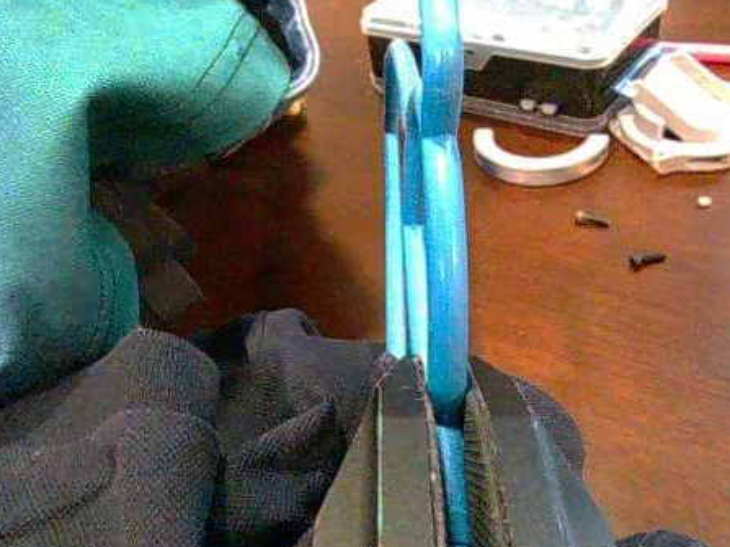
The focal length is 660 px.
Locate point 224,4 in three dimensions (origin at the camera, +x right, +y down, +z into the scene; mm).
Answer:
(-42, -81, 202)

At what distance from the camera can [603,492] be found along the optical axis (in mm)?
196

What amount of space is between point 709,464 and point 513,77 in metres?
0.231

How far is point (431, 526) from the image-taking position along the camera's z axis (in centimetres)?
7.0

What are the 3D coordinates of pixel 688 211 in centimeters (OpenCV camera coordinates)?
(14.4, -2.8, 29.1)

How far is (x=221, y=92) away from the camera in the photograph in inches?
7.04

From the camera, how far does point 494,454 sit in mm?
79

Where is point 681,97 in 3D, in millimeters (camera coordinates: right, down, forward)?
(157, -88, 326)

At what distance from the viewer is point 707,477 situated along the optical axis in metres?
0.194

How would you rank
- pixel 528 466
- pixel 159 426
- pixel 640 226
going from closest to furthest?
pixel 528 466 → pixel 159 426 → pixel 640 226

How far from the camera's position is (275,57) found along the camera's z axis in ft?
0.666

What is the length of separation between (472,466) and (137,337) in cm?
9.1

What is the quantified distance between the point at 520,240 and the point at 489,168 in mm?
59

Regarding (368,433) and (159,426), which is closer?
(368,433)

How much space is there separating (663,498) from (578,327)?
2.92 inches

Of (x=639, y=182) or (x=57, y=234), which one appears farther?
(x=639, y=182)

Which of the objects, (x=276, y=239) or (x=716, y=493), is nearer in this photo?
(x=716, y=493)

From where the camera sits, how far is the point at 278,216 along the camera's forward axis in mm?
338

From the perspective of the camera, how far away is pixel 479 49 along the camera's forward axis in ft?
1.188

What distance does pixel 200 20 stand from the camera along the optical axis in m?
0.189

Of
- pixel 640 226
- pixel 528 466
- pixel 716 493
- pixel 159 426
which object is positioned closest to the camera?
pixel 528 466

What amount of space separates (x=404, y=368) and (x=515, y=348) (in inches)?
6.22
